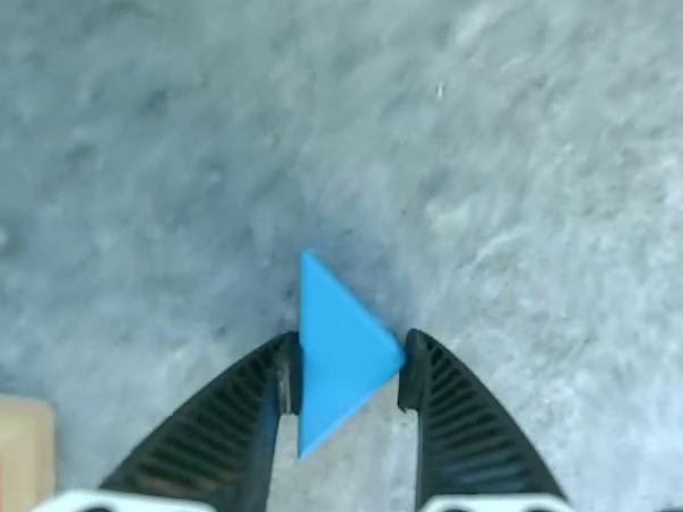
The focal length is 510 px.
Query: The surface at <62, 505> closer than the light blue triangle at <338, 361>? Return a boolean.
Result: True
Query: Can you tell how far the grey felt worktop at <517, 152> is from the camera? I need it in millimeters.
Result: Approximately 130 mm
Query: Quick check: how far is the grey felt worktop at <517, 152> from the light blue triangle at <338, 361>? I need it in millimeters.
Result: Approximately 70 mm
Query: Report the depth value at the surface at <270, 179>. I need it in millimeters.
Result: Approximately 133 mm
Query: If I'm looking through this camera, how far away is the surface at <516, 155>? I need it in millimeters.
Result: Approximately 131 mm
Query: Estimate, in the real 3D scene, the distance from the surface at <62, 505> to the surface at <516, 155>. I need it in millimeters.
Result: Approximately 119 mm
